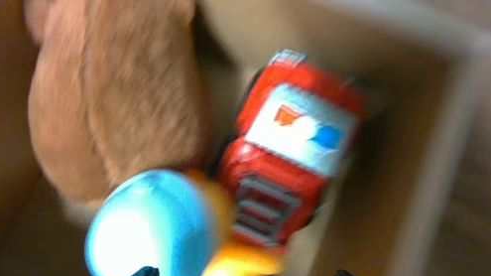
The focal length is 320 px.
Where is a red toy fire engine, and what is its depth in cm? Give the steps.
Location: (302, 113)
Opposite edges: (234, 234), (326, 72)
Size in pixels = √((326 - 234)² + (234 - 72)²) = 186 px
Actual size ≈ 8.9 cm
Distance from the camera = focal length × actual size / size in pixels = 320 × 8.9 / 186 = 15.3 cm
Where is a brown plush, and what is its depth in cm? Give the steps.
Location: (119, 120)
Opposite edges: (29, 101), (202, 95)
Size in pixels = √((202 - 29)² + (101 - 95)²) = 173 px
Actual size ≈ 7.0 cm
Distance from the camera = focal length × actual size / size in pixels = 320 × 7.0 / 173 = 12.9 cm
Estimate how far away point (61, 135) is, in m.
0.130
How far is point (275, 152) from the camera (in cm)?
14.7
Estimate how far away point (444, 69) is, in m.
0.128
